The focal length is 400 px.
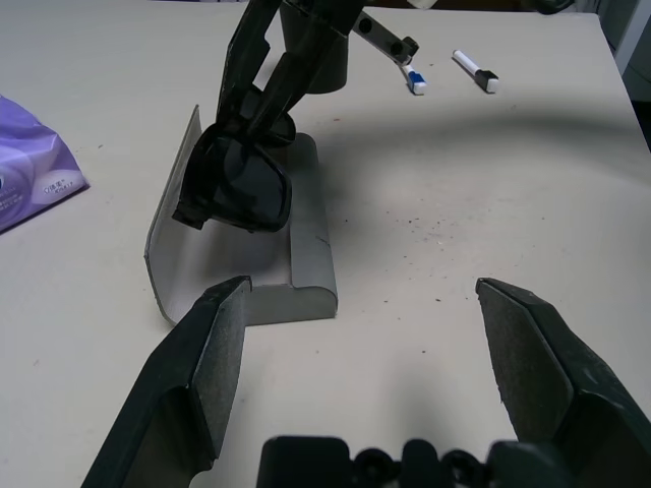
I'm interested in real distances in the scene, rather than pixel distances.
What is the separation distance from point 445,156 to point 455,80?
0.15 meters

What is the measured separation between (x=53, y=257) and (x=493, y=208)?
277 mm

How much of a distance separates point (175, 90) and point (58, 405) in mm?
351

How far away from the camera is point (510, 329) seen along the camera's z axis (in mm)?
99

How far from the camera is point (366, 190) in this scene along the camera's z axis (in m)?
0.28

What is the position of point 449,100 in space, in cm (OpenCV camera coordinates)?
(11.6, -14.0, 37.7)

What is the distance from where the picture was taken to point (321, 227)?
8.60 inches

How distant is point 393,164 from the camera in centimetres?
30.0

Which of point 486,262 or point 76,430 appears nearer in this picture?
point 76,430

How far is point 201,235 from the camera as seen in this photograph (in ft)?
0.78

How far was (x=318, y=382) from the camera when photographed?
17.4 centimetres

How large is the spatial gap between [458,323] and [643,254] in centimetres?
11.9

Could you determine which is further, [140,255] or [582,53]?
[582,53]

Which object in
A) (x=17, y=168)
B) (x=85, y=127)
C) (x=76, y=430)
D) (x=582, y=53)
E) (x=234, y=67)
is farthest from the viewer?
(x=582, y=53)

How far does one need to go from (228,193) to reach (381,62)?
359mm

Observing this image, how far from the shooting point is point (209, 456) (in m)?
0.08

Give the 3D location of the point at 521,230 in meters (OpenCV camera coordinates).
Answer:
(0.117, -0.010, 0.239)

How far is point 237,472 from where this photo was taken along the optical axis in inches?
5.88

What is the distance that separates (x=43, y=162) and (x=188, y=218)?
0.519 ft

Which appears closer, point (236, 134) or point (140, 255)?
point (236, 134)

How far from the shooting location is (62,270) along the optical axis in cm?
23.3

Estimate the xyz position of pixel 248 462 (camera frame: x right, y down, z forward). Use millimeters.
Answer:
(-30, 82, 152)

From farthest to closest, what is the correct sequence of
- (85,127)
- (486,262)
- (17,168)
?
(85,127), (17,168), (486,262)
